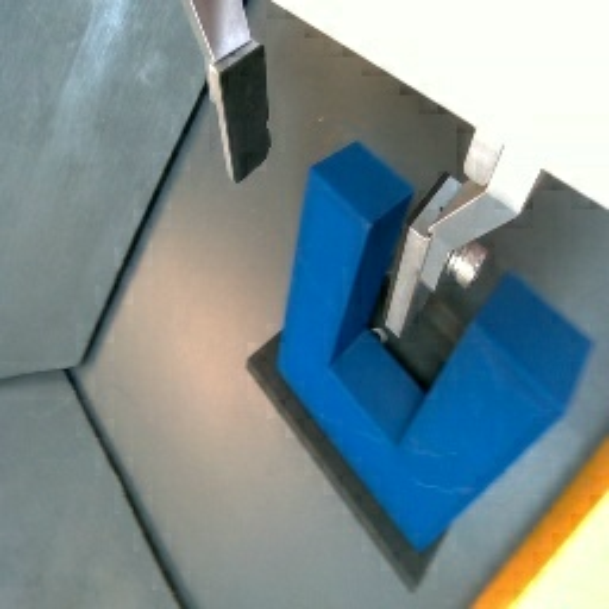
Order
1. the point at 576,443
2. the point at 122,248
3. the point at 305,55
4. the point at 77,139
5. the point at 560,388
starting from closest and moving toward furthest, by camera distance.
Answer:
the point at 560,388 → the point at 576,443 → the point at 305,55 → the point at 77,139 → the point at 122,248

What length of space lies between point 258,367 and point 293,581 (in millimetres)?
108

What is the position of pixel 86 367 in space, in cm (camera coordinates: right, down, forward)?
(-18.8, 4.3, 32.8)

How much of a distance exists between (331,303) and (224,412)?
0.446 ft

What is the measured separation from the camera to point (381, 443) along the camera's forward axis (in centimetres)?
16.3

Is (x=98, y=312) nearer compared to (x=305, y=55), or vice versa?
(x=305, y=55)

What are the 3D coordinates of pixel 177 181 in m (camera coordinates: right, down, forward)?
(-0.095, -0.073, 0.293)

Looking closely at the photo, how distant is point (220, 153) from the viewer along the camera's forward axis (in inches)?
10.85

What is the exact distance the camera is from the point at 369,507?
179 mm

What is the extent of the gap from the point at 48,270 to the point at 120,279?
0.173 ft

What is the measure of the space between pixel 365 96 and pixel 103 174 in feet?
0.655

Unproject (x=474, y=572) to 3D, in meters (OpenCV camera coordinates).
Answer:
(0.090, 0.103, 0.188)

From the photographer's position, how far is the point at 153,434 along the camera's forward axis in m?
0.288

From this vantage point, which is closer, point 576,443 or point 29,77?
point 576,443

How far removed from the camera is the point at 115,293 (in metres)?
0.316

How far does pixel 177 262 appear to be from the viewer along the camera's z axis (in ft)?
0.944

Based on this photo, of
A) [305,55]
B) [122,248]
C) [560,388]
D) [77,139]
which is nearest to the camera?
[560,388]

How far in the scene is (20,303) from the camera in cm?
30.0

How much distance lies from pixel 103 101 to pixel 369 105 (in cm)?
19.2

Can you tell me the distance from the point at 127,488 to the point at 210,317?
5.16 inches

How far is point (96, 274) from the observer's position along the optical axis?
11.95 inches

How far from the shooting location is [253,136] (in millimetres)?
148

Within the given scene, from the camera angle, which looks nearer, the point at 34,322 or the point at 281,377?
the point at 281,377
